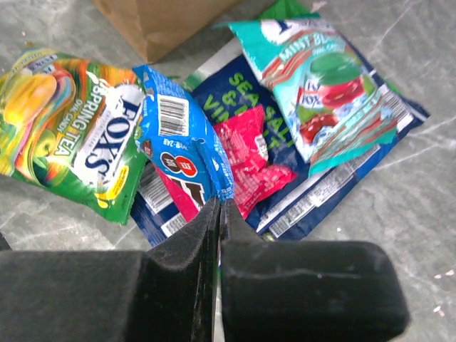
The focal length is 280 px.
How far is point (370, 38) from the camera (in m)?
0.345
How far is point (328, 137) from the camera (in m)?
0.211
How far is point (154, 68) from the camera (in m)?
0.299
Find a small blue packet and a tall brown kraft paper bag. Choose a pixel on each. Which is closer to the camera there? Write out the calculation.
Small blue packet: at (176, 135), depth ~ 18.4 cm
Tall brown kraft paper bag: at (154, 26), depth ~ 24.4 cm
Depths: 18.4 < 24.4
Answer: small blue packet
